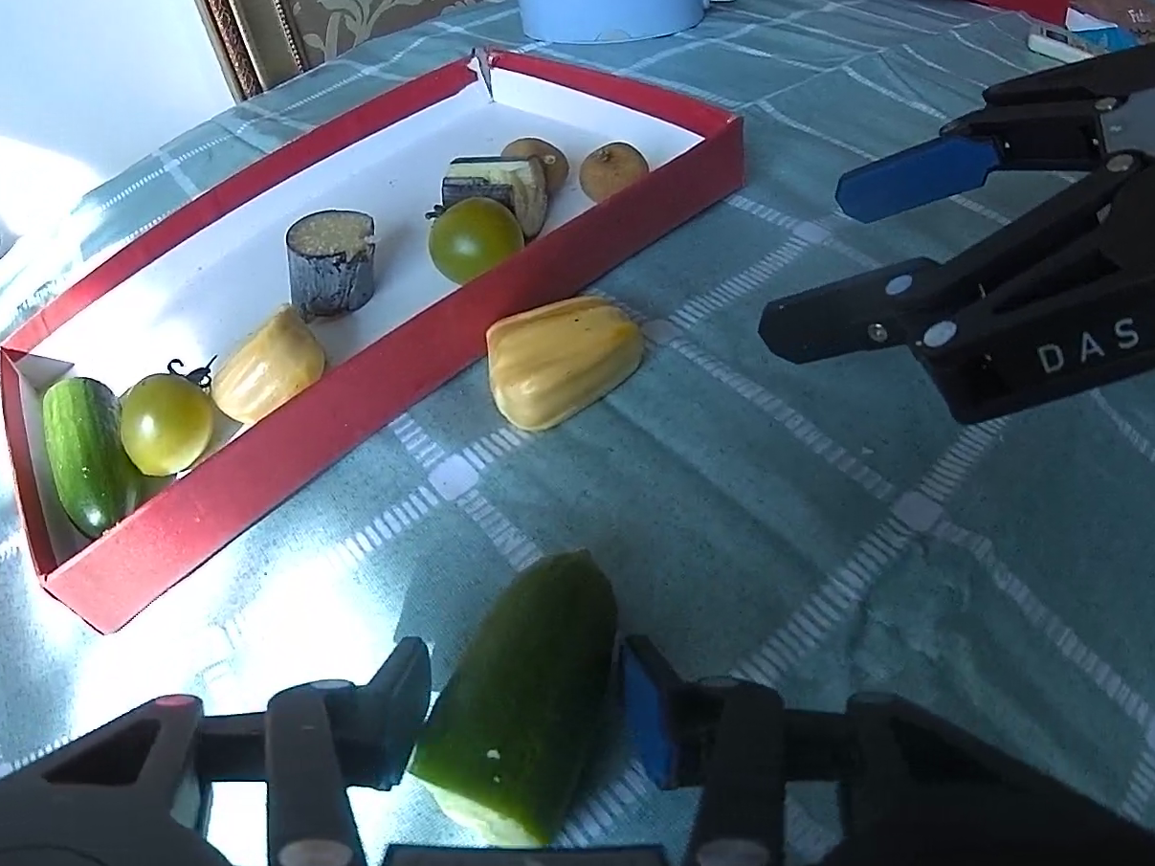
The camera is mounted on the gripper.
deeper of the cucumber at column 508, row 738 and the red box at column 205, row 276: The red box.
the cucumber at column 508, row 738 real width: 3.2 centimetres.
